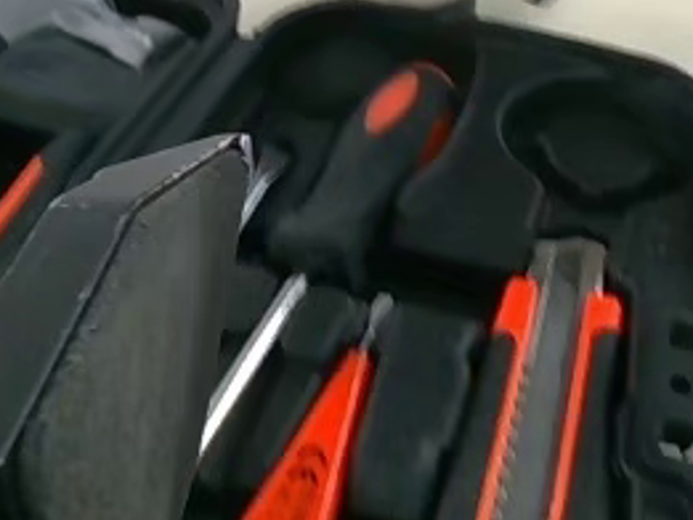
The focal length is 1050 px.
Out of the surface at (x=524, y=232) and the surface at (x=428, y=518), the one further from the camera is the surface at (x=524, y=232).
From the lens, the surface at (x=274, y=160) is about 28.7 cm away.
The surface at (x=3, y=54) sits 31.0 cm from the camera.
